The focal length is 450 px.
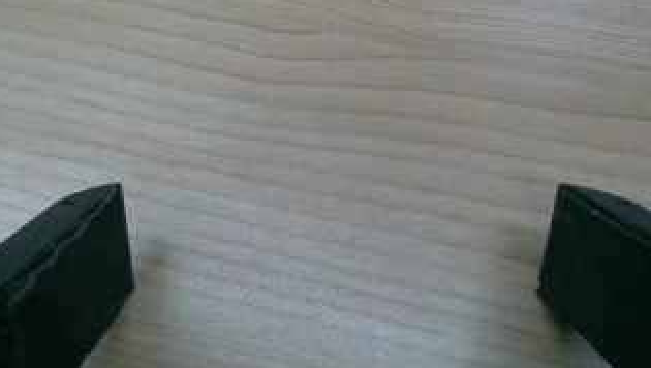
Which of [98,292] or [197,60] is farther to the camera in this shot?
[197,60]

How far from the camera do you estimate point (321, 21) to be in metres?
0.128

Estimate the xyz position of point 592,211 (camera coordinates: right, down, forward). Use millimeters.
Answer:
(44, 5, 77)

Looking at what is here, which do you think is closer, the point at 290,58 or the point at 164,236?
the point at 164,236

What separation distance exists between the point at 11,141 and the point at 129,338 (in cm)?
6.0

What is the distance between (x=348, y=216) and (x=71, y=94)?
0.260 ft

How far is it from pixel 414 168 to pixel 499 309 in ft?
0.117

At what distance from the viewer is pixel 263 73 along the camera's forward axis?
0.119 metres

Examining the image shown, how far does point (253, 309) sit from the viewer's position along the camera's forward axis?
3.65 inches

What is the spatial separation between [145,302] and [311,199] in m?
0.042

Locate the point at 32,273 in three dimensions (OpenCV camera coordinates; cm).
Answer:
(-4.0, 1.2, 5.8)

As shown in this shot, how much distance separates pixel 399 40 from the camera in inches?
4.98

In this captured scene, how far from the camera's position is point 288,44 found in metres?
0.124

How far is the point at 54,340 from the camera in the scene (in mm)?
62

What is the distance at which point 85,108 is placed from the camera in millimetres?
112

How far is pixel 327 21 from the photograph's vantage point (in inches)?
5.06

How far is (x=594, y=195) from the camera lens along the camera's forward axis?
8.0 cm

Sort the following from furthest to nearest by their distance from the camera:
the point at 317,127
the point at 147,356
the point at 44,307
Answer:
the point at 317,127
the point at 147,356
the point at 44,307

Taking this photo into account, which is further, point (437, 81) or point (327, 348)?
point (437, 81)

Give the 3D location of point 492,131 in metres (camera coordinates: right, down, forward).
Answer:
(0.042, -0.013, 0.115)

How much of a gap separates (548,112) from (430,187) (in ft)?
0.129

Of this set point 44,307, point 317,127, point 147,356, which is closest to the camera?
point 44,307
